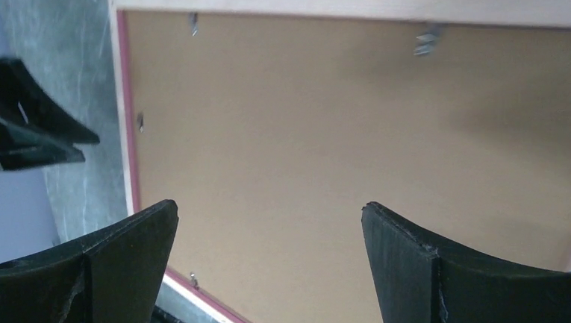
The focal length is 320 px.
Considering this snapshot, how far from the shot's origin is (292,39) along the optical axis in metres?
0.248

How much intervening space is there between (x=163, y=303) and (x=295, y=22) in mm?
435

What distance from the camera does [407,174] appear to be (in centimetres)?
22.2

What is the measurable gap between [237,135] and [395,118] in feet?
0.482

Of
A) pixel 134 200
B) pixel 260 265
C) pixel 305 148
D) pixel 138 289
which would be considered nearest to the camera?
pixel 138 289

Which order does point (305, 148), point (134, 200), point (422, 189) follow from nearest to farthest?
point (422, 189), point (305, 148), point (134, 200)

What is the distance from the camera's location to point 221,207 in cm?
33.8

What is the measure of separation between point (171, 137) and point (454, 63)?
28.0cm

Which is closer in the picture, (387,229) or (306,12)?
(387,229)

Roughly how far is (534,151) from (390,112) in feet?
0.272

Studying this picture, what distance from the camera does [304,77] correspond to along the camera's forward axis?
0.822 feet

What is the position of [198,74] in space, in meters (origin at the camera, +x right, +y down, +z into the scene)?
(-0.085, -0.084, 0.313)

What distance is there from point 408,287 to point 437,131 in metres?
0.138

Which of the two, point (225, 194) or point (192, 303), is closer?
point (225, 194)

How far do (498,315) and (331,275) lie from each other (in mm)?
235

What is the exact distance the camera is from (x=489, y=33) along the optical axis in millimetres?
178

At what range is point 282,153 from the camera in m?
0.279

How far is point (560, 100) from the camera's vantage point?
16.8 centimetres

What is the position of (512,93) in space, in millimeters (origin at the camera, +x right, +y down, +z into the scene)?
(125, -37, 179)

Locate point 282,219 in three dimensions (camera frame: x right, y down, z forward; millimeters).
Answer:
(-3, 54, 297)

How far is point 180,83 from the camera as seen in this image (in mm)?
328

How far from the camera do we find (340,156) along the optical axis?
248 millimetres

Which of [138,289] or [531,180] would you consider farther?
[531,180]
